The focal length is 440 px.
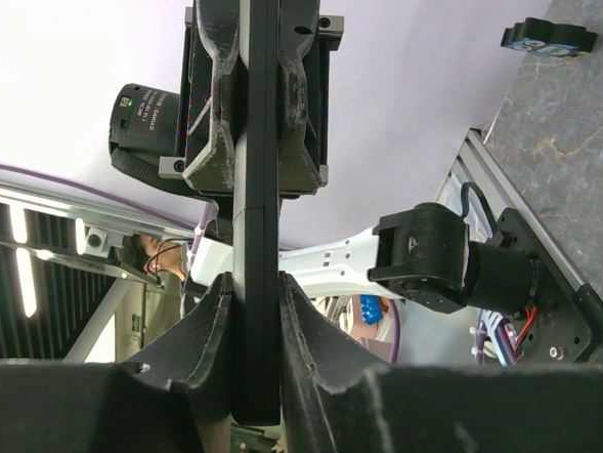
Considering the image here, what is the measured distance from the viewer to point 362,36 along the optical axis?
612mm

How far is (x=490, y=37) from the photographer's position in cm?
60.7

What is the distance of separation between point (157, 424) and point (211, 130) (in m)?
0.104

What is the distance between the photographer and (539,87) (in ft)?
1.713

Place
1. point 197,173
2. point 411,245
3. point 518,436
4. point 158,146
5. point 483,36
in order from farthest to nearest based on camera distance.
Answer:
point 483,36 → point 411,245 → point 158,146 → point 197,173 → point 518,436

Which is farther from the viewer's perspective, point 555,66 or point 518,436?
point 555,66

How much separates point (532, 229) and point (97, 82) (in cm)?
63.1

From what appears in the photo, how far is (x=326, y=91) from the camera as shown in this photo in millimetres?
215

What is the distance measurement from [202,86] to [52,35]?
58.6 centimetres

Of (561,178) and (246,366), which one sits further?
(561,178)

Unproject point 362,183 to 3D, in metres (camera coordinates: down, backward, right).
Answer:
(-0.070, -0.739, 0.099)

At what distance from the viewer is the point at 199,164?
165 millimetres

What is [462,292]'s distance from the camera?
0.405 m

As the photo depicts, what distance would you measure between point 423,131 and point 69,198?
623 mm

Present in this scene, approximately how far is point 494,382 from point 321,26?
220mm

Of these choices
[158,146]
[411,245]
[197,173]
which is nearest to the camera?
[197,173]

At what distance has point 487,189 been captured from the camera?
58.4 centimetres

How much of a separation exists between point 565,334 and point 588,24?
306 mm

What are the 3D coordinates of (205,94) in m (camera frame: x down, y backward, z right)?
(-0.061, -0.200, -0.044)

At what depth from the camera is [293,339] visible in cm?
8.9

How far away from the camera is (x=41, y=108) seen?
0.697 metres

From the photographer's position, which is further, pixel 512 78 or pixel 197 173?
pixel 512 78

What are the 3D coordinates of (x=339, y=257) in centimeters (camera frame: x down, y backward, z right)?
(3.2, -46.5, 3.8)
